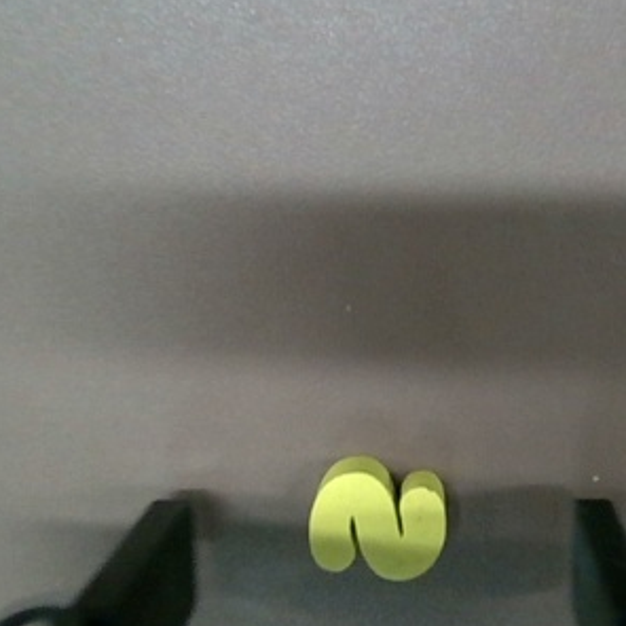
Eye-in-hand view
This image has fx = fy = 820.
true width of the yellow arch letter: 24 mm.
